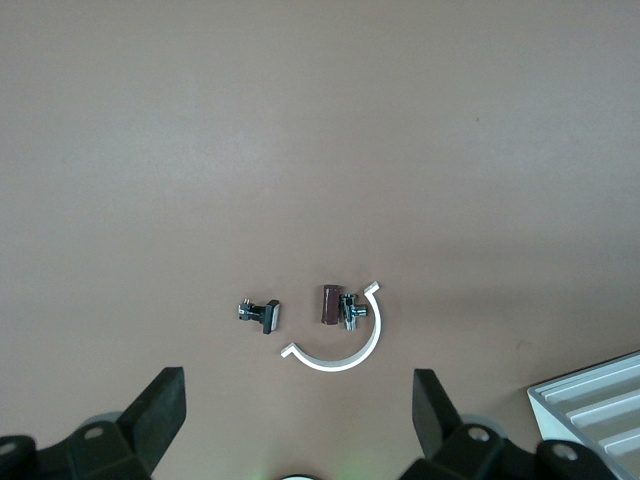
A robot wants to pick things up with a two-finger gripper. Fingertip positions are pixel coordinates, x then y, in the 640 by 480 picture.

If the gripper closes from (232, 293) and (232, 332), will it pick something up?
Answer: No

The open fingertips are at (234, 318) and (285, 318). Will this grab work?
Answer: Yes

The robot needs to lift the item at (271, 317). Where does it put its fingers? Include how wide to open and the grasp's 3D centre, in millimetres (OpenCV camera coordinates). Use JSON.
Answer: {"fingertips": [[260, 292], [270, 341]], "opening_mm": 86, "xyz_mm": [-96, 121, 645]}

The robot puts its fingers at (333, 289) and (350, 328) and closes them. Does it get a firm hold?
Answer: No

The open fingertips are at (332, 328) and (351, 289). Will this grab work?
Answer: Yes

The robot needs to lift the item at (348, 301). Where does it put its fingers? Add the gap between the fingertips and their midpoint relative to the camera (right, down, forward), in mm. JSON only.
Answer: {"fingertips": [[335, 328], [351, 287]], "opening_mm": 75, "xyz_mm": [34, 106, 645]}

